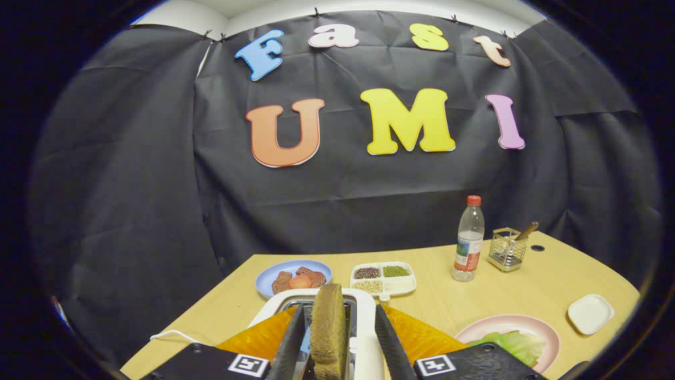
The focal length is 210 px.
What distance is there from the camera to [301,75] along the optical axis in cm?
79.4

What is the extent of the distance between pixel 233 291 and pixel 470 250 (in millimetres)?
623

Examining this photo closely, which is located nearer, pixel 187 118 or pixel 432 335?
pixel 432 335

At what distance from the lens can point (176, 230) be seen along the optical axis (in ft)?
2.078

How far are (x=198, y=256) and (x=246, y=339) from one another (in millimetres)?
836

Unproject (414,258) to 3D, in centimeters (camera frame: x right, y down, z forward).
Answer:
(24.2, 24.2, 60.5)

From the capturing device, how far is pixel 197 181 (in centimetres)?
77.1

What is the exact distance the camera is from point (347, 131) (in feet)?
2.626

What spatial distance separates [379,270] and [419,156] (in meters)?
0.522

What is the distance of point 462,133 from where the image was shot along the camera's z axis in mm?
763

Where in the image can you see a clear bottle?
[468, 238]

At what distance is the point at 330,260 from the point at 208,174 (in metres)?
0.645

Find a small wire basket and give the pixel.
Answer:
(507, 248)

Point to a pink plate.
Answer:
(507, 328)

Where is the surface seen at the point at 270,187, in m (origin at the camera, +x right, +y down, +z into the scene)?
(-0.264, -0.014, 0.812)

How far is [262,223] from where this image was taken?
2.667ft

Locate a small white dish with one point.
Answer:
(590,313)

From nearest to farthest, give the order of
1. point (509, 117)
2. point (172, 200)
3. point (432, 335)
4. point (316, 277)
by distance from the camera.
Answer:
point (432, 335) → point (316, 277) → point (172, 200) → point (509, 117)

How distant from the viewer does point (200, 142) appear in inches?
30.34

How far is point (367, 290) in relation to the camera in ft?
1.399

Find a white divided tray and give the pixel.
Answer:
(383, 279)

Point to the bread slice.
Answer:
(328,345)

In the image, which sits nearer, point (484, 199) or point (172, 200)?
point (172, 200)
